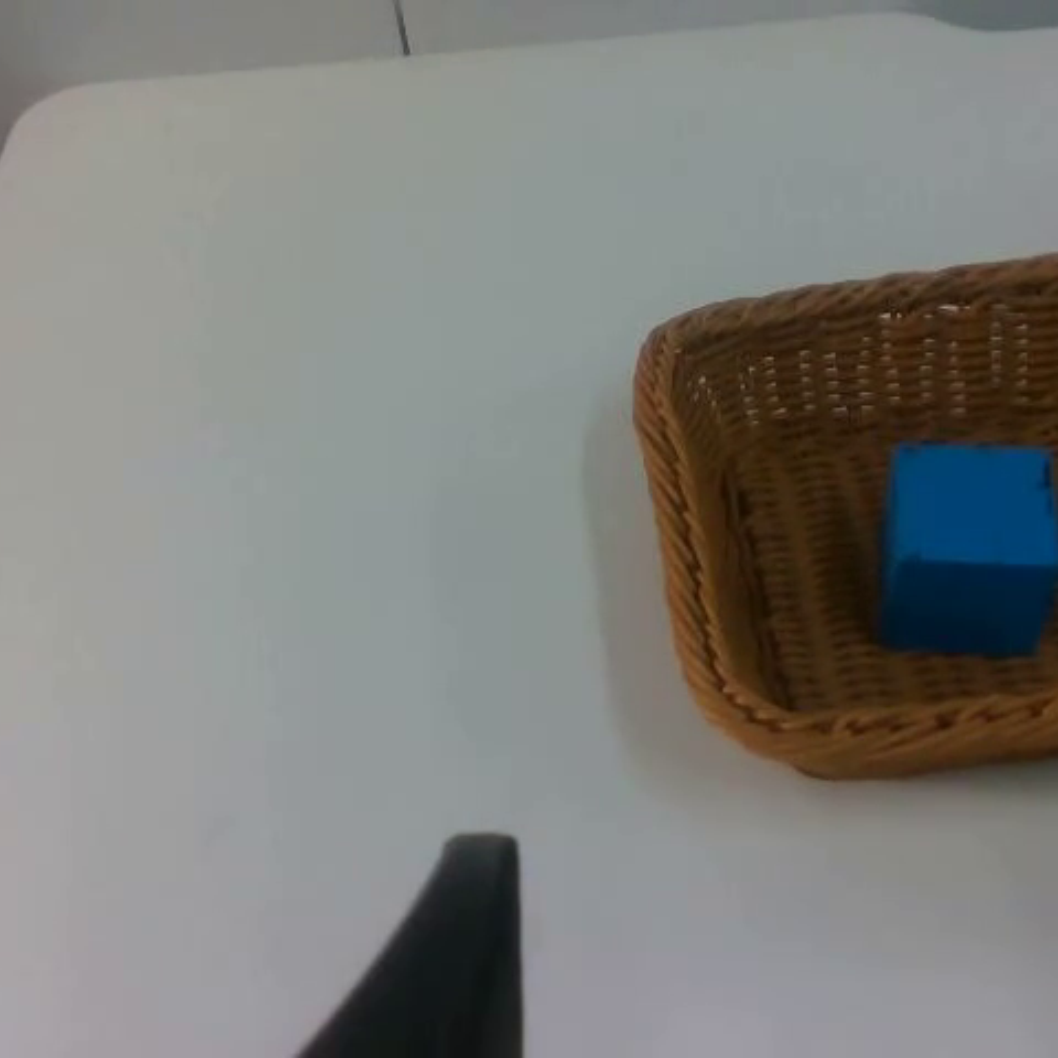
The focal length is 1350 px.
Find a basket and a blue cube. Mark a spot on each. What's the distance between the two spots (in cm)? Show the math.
Basket: pixel (671, 472), depth ≈ 44.8 cm
Blue cube: pixel (973, 545), depth ≈ 42.1 cm
Difference in the image plane ≈ 9.4 cm
Depth difference = 44.8 − 42.1 = 2.7 cm
Distance = √(difference in the image plane² + depth difference²) = √(9.4² + 2.7²) = 9.8 cm
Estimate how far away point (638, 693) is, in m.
0.468
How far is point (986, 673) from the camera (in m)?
0.450
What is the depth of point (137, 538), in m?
0.533
